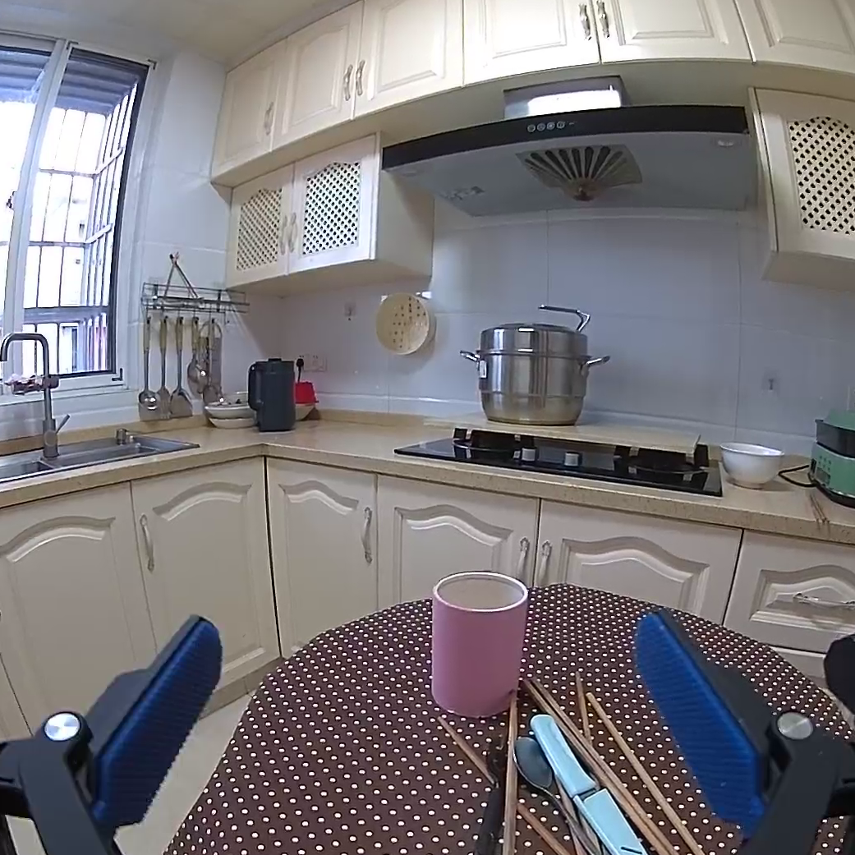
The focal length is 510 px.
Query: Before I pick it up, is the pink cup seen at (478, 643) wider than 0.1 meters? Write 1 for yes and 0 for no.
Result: 0
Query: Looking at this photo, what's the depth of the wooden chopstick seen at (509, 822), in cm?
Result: 25.1 centimeters.
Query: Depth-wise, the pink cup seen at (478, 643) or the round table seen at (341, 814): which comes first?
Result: The round table.
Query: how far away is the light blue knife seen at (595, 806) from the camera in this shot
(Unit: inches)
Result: 10.1 inches.
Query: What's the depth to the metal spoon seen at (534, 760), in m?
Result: 0.307 meters.
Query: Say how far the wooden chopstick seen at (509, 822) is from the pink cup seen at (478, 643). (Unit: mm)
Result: 159 millimeters.
